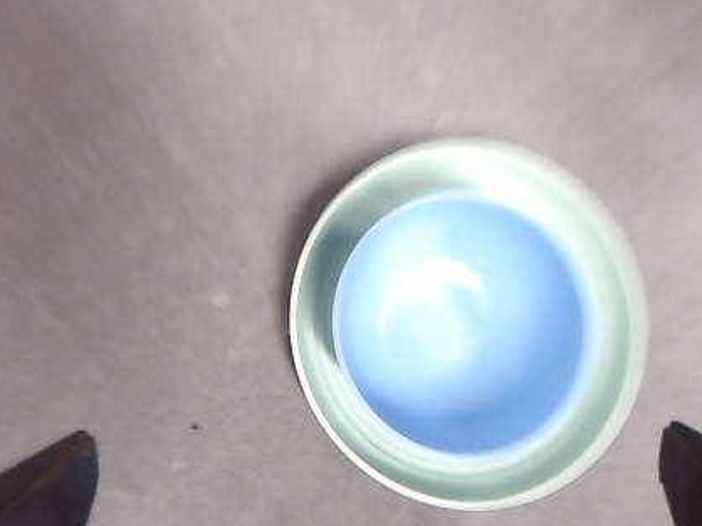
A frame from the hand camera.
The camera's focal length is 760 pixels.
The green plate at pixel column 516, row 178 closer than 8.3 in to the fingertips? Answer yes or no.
no
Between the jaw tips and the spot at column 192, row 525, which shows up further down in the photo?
the spot at column 192, row 525
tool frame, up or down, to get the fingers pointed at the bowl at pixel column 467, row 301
down
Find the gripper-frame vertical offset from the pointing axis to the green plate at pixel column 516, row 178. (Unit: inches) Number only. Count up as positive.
-1.6
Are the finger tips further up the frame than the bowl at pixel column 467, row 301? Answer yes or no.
no
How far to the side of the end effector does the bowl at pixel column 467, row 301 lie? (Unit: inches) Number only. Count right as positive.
+1.9
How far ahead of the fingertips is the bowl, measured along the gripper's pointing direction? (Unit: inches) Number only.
12.0
